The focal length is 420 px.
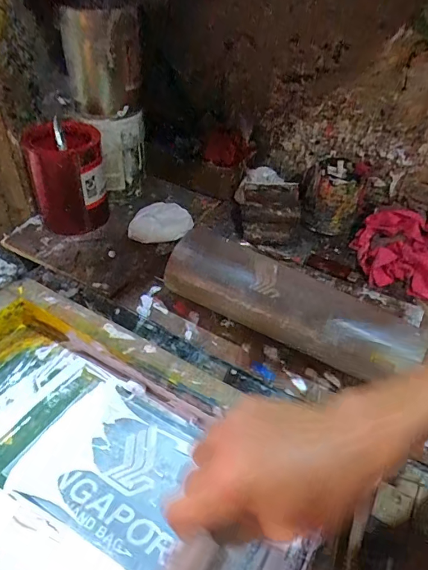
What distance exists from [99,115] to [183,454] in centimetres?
48.1

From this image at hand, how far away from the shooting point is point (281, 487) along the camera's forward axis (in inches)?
9.40

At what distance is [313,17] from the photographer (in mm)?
487

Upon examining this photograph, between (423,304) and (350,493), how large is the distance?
0.41m

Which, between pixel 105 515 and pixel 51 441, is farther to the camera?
pixel 51 441

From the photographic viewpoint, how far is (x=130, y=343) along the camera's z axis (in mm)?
456

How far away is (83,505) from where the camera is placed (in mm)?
374

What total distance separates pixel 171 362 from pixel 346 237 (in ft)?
1.20

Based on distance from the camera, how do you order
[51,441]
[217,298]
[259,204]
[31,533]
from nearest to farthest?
[31,533], [51,441], [217,298], [259,204]

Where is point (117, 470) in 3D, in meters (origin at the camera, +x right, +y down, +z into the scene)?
(-0.092, 0.176, 0.399)

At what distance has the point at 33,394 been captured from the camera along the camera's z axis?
0.45m

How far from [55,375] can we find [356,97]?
555 millimetres

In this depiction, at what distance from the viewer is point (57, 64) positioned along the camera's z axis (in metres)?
0.58

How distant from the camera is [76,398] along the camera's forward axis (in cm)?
44.7

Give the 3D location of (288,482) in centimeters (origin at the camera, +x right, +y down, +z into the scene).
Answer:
(4.3, 11.2, 24.0)

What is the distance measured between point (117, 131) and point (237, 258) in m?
0.28

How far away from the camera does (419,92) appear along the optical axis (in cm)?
57.5

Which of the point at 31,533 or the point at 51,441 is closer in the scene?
the point at 31,533

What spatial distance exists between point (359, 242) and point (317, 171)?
127mm

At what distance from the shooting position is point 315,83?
0.63 metres

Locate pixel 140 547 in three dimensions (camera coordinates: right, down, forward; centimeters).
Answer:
(-6.2, 22.0, 35.3)

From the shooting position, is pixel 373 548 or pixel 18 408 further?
pixel 18 408

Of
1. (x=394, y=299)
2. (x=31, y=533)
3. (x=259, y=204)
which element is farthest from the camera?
(x=259, y=204)
